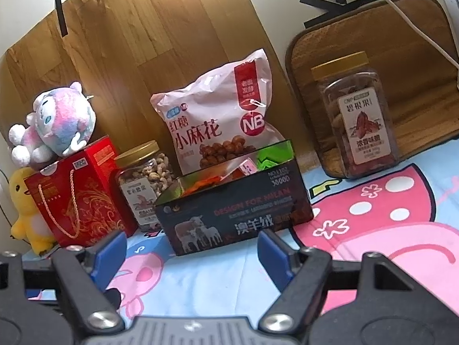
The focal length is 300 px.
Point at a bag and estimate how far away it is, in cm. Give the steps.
Pixel: (214, 118)
Endpoints: (172, 137), (271, 94)
Apparent span = √((271 − 172)² + (137 − 94)²) = 108 px
Actual span ≈ 19.4 cm
Distance = focal length × actual span / apparent span = 300 × 19.4 / 108 = 53.9 cm
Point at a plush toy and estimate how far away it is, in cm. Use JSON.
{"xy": [64, 117], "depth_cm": 54.4}
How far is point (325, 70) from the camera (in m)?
0.370
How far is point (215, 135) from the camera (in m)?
0.508
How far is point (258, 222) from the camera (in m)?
0.361
